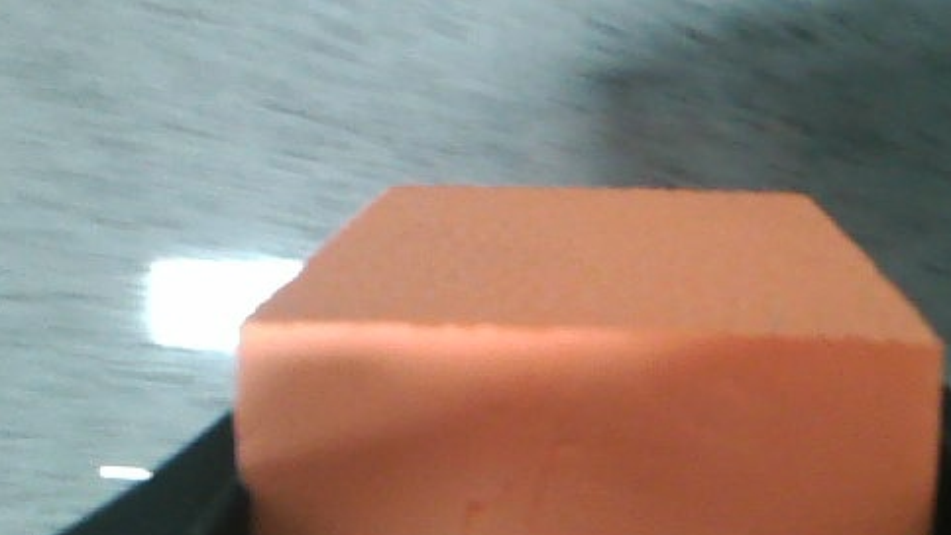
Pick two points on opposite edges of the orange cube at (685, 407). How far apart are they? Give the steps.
Physical size: about 5.6 cm
Opposite edges: (234, 407), (940, 407)
Size in pixels = 940 - 234 = 706 px
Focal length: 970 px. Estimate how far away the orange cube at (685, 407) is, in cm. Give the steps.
Depth = focal length * physical size / size in pixels = 970 * 5.6 / 706 = 7.7 cm
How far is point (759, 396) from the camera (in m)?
0.08
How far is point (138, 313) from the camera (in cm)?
19.4
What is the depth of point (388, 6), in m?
0.18
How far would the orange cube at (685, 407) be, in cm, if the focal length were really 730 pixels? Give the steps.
Depth = focal length * physical size / size in pixels = 730 * 5.6 / 706 = 5.8 cm
